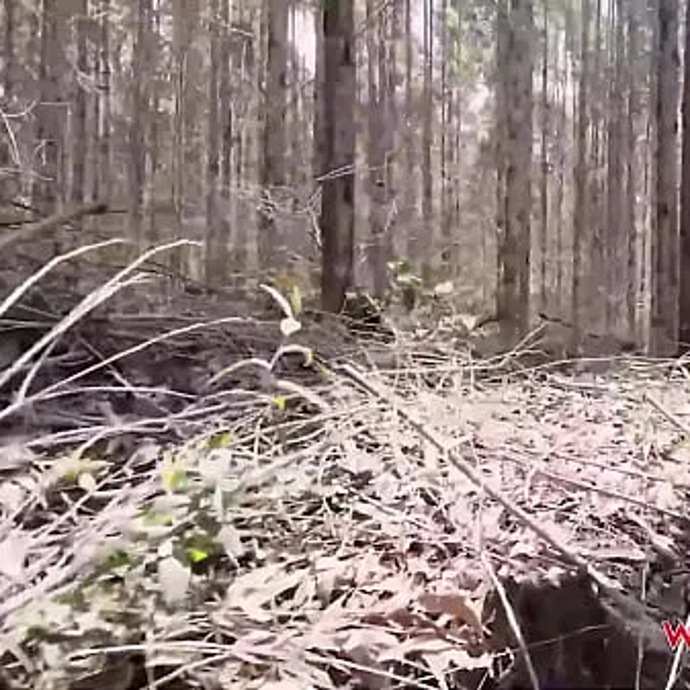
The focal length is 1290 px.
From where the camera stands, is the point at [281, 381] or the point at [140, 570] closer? The point at [140, 570]
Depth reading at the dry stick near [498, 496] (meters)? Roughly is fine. 3.8 meters
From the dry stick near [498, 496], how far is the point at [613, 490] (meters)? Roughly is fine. 0.3 meters
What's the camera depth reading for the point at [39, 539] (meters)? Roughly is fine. 3.8 meters
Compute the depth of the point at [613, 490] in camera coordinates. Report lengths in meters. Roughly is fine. 3.9 meters
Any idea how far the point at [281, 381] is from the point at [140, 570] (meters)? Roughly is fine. 0.9 meters
